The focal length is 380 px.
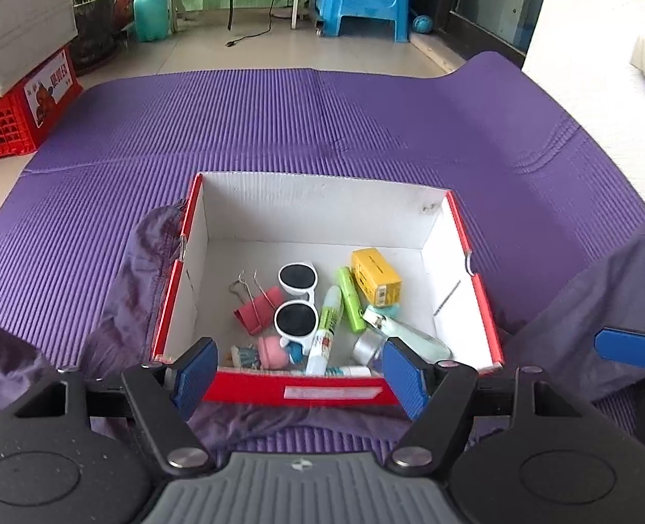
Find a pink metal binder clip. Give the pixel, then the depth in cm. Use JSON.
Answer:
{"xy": [260, 309], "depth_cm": 39.1}

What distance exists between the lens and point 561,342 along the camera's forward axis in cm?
36.1

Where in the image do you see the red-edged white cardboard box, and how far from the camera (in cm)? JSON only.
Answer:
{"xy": [453, 240], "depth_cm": 39.0}

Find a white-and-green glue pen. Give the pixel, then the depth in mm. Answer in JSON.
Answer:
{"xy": [324, 331], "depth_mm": 362}

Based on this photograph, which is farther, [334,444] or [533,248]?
[533,248]

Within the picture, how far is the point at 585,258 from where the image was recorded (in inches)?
21.16

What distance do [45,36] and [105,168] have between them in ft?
1.419

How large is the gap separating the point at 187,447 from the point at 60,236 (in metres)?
0.545

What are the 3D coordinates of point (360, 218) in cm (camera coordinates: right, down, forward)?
(4.5, -5.0, 44.2)

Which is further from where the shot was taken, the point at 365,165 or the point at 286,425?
the point at 365,165

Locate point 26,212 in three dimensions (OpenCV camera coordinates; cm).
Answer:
(-48.9, -7.9, 49.1)

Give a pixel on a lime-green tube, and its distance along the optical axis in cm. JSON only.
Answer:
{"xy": [351, 300], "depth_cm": 41.4}

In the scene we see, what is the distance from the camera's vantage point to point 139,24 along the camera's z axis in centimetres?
108.6

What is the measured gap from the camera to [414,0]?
1.307 metres

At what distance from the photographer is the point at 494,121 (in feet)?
2.590

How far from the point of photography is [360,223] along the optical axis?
44.8cm

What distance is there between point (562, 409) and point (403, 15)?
4.959 feet

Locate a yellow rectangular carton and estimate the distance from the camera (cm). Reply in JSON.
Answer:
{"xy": [376, 276], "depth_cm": 39.6}

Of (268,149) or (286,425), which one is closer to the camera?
(286,425)

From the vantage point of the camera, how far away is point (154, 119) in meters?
0.703

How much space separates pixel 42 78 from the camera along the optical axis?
0.626 metres

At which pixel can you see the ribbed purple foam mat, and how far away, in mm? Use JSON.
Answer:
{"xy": [305, 128], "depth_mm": 714}

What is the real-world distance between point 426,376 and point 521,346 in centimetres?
33.7
